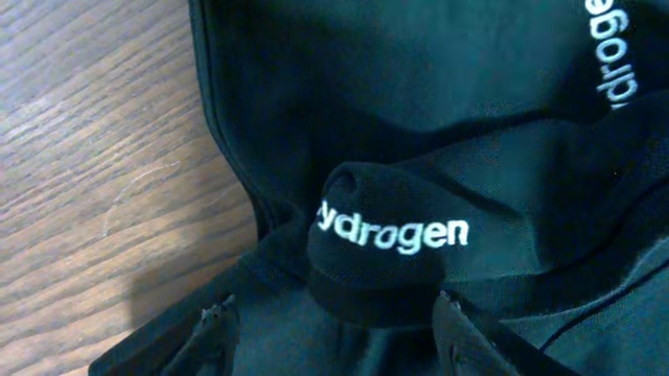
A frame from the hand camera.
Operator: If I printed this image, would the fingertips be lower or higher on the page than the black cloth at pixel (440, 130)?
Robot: Lower.
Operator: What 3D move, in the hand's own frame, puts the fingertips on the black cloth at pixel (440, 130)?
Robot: Right 1.5 in, up 1.4 in and forward 2.0 in.
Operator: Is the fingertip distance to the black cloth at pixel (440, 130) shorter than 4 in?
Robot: Yes.
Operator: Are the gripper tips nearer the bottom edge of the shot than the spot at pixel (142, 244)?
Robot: Yes.
